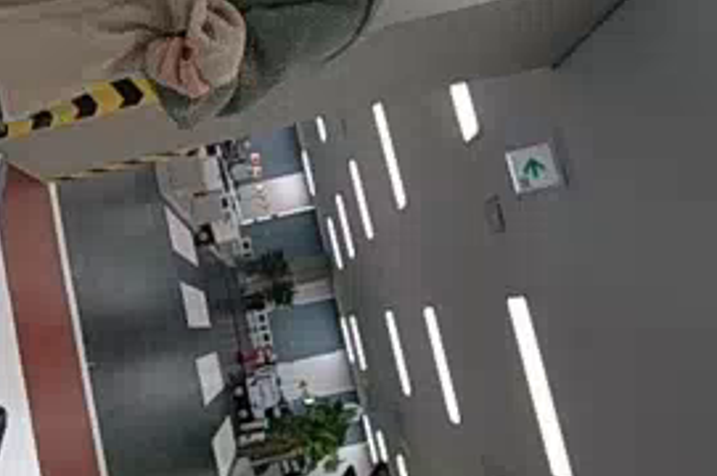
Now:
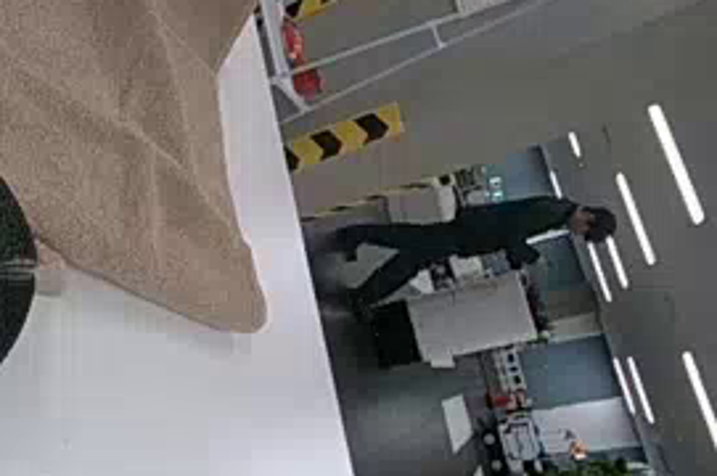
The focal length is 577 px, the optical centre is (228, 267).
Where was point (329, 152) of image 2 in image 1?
[85, 112]
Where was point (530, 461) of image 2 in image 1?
[271, 408]
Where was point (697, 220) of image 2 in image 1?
[401, 206]
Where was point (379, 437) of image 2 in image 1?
[135, 392]
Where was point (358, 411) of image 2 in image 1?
[112, 371]
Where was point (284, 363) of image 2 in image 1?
out of view
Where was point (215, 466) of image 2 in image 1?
out of view
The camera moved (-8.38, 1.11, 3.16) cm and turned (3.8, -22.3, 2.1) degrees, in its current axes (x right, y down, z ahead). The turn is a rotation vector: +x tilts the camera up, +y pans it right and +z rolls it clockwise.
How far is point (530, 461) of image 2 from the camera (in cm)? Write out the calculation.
Match in image 1: (271, 408)
Lens distortion: small
With the camera's turn undone = (271, 408) rotated by (-3.8, 22.3, -2.1) degrees = (527, 463)
Shift in x = 527 − 530 = -3 px, too small to triangulate
Depth by eye ≈ 826.4 cm
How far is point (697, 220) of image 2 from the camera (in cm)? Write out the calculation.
Match in image 1: (401, 206)
Lens distortion: small
With the camera's turn undone = (401, 206) rotated by (-3.8, 22.3, -2.1) degrees = (690, 223)
Shift in x = 690 − 697 = -7 px, too small to triangulate
Depth by eye ≈ 519.0 cm
